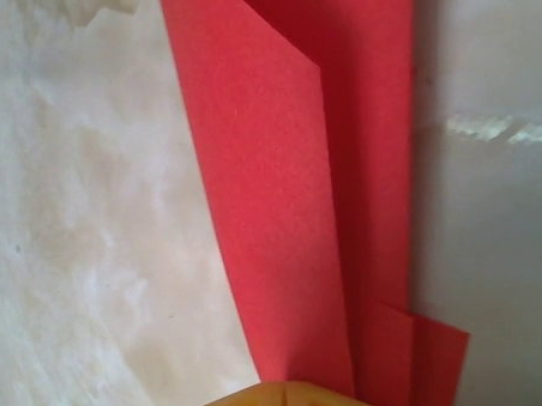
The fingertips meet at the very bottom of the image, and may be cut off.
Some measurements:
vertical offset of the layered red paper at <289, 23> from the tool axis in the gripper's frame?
up 0.069 metres

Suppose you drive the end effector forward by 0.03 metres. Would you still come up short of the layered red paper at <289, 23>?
no

